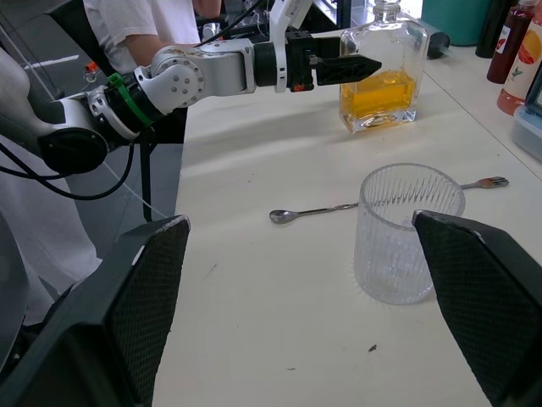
Between pixel (276,389) and the person near (127,25), the one closer to the camera is pixel (276,389).
The photo places pixel (297,70) at a depth of 14.9in.
Of pixel (38,126) and pixel (343,305), the one farther from the camera is pixel (38,126).
As far as I can tell, pixel (445,157) is 15.5in from the camera.
Relative to the camera, pixel (366,47) sits at a depth of 15.1in.
Relative to the camera, pixel (181,242) sits at a depth of 3.5in.
The segment joining pixel (297,70) and the person near (127,25) has a length of 29.0in.
